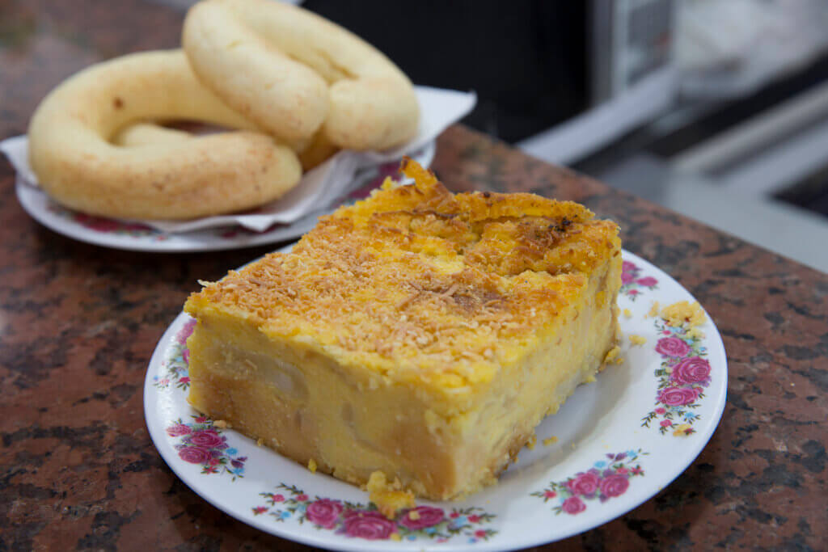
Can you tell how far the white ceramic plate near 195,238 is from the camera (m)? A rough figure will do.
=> 0.43 metres
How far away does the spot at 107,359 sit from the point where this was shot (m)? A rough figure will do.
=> 0.38 metres
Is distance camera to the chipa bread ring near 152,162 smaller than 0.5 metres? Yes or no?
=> yes
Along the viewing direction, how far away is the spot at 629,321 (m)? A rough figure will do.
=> 0.36 metres
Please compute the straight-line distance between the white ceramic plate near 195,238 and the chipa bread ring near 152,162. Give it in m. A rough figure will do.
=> 0.03 metres
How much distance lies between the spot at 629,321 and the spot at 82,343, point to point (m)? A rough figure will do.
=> 0.17 metres
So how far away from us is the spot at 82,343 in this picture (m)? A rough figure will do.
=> 0.39 metres
